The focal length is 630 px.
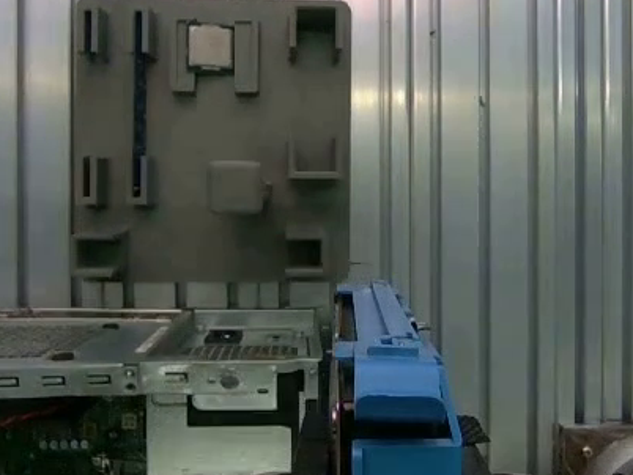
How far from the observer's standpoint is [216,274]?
1.587ft

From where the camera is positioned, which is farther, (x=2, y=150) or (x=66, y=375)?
(x=2, y=150)

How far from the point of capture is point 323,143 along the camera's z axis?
478mm

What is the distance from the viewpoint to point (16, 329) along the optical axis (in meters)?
0.402

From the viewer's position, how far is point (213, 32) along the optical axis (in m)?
0.464

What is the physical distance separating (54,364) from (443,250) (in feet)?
0.965

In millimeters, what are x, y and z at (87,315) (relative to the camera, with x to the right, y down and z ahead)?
(-165, 56, 462)

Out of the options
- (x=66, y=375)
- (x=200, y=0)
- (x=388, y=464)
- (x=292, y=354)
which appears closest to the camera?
(x=388, y=464)

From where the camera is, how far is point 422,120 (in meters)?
0.488

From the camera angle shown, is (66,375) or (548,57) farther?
(548,57)

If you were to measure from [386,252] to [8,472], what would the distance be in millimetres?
326

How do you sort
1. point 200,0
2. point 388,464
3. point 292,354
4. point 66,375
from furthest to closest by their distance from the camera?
1. point 200,0
2. point 292,354
3. point 66,375
4. point 388,464

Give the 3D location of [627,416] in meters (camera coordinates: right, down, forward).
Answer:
(0.256, 0.147, 0.506)

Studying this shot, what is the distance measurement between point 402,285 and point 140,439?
0.228 metres

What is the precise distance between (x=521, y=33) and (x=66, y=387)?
0.411 meters

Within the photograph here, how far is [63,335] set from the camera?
1.267 ft

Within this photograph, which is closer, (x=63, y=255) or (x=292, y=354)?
(x=292, y=354)

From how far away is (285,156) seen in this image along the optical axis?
478 millimetres

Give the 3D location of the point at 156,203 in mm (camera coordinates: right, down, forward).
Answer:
(-120, -26, 478)

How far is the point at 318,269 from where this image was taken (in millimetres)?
449

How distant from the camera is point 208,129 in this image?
1.561 feet

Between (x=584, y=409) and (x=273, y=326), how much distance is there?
0.263 m
